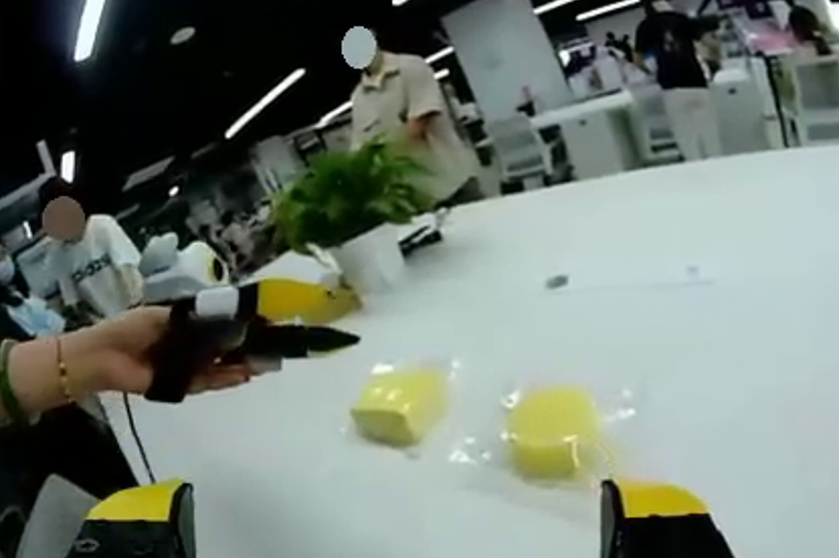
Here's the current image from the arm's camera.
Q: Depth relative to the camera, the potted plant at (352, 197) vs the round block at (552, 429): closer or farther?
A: farther
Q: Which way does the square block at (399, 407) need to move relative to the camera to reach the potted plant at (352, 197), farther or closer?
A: farther
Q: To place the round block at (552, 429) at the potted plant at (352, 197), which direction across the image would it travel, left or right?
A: left
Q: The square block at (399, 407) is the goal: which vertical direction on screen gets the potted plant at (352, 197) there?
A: down
